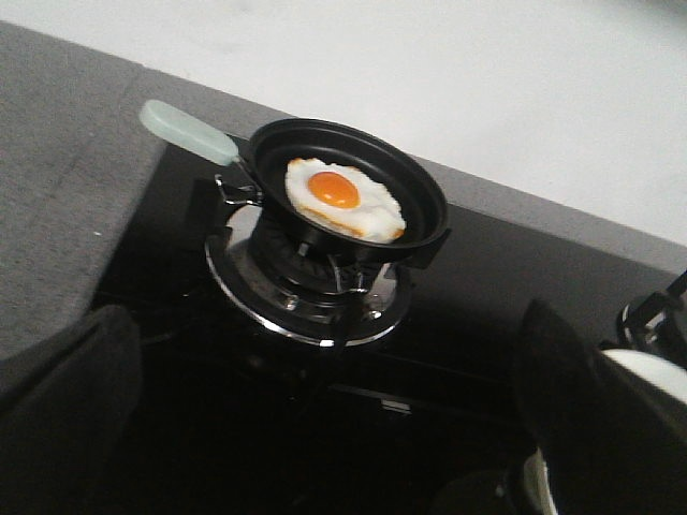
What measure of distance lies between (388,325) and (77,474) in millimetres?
348

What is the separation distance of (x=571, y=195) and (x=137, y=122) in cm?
58.1

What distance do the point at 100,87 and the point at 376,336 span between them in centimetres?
37.9

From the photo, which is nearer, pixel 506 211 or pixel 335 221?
pixel 335 221

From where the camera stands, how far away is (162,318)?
35.1 cm

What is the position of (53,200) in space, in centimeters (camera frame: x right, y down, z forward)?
(-21.8, -2.5, 39.8)

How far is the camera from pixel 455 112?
0.663m

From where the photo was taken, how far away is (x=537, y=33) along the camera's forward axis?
0.603 m

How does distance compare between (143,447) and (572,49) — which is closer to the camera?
(143,447)

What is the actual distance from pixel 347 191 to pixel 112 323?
1.072 feet

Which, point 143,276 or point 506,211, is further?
point 506,211

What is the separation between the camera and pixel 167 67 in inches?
24.03

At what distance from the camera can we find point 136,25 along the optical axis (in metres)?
0.580

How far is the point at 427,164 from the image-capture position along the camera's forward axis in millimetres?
696

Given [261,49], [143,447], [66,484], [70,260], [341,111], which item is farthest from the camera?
[341,111]

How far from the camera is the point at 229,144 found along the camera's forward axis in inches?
13.82

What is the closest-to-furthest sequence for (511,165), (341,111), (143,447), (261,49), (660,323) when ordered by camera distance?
(143,447) → (660,323) → (261,49) → (341,111) → (511,165)

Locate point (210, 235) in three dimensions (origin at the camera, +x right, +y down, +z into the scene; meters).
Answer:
(-0.103, 0.001, 0.405)

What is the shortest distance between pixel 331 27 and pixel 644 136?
43.6 cm

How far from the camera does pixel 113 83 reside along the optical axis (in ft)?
1.813

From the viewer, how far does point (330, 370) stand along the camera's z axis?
37.0 centimetres

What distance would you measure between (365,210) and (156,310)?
0.165 metres

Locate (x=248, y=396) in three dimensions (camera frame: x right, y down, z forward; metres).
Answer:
(-0.060, 0.102, 0.330)
